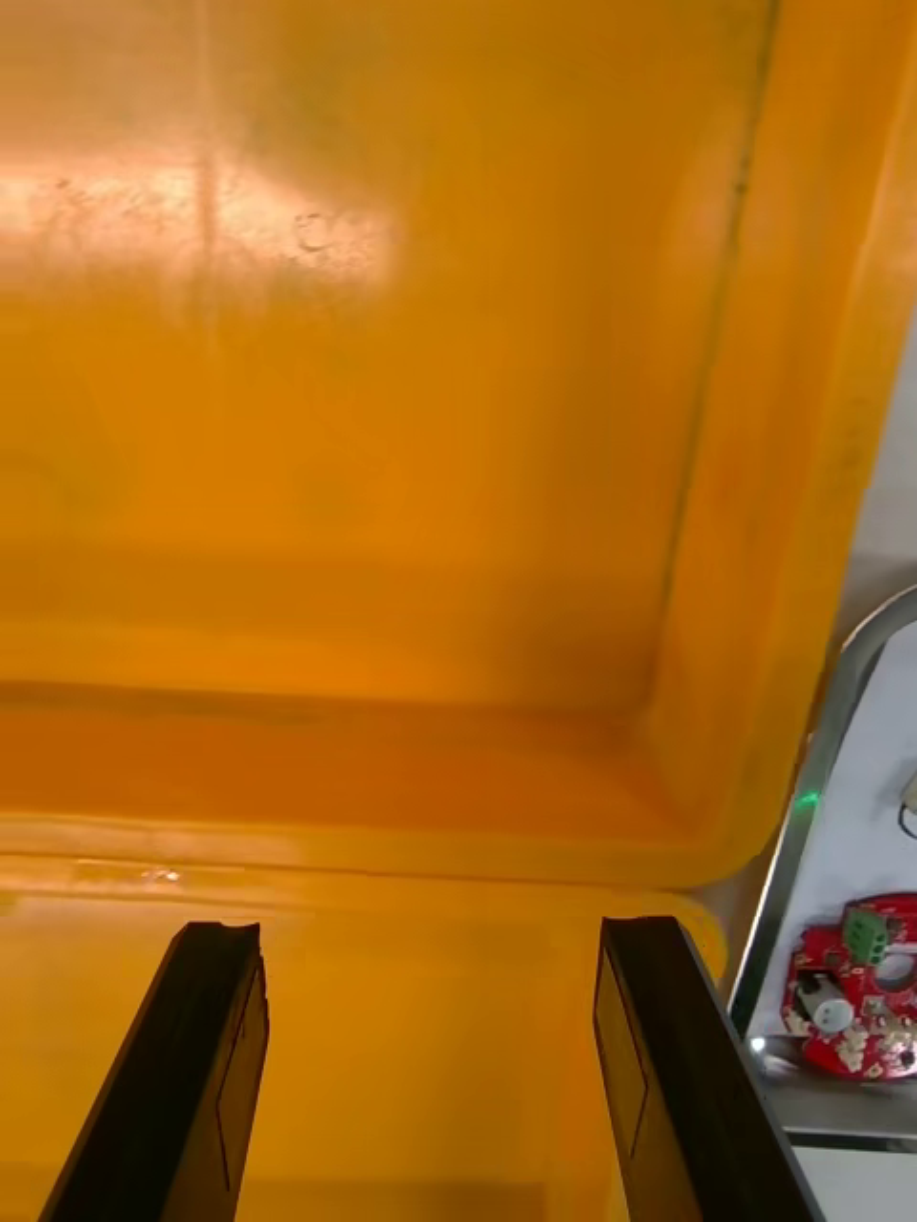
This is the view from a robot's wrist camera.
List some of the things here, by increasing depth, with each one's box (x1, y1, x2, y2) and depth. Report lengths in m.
yellow plastic bin: [0, 0, 917, 888]; 0.238 m
red circuit board: [781, 894, 917, 1081]; 0.316 m
yellow plastic bin: [0, 857, 722, 1222]; 0.332 m

